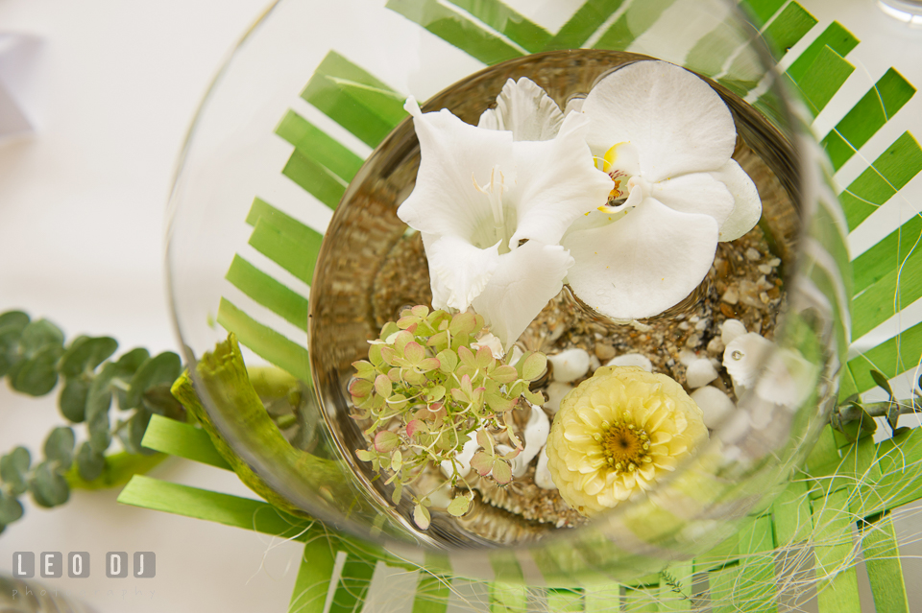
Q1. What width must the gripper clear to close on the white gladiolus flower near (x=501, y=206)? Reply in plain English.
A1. I'd say 3.5 inches.

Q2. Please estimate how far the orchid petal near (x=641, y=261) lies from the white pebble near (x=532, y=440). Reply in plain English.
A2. ~3.4 inches

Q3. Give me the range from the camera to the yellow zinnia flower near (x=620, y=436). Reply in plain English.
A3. Somewhere near 9.6 inches.

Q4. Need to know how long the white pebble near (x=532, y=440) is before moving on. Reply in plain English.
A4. Maybe 1.1 inches.

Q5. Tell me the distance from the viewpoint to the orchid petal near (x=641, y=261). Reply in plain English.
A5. It's roughly 9.9 inches from the lens.

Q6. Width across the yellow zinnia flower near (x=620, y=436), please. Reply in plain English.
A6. About 2.1 inches across.

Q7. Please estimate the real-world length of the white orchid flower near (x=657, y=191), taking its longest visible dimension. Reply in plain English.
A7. Estimated 3.7 inches.

